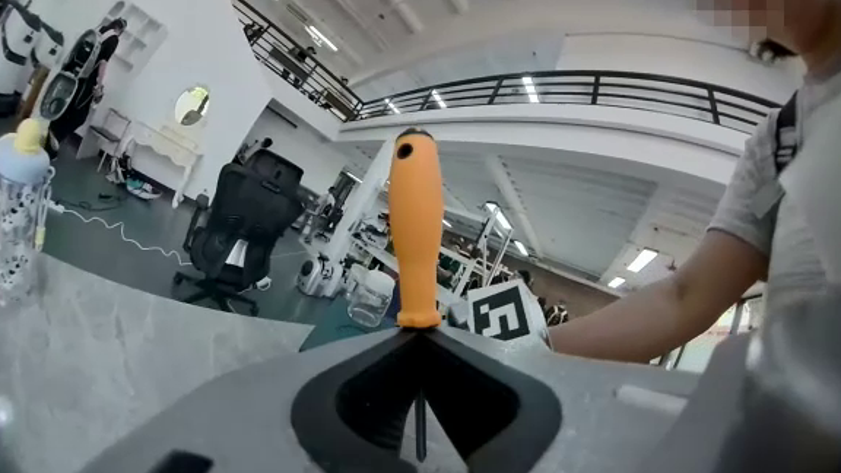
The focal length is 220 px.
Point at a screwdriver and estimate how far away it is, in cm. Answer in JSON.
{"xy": [416, 229], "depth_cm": 10.7}
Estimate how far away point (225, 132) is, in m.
2.530
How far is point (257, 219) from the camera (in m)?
1.137
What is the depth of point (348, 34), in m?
5.732
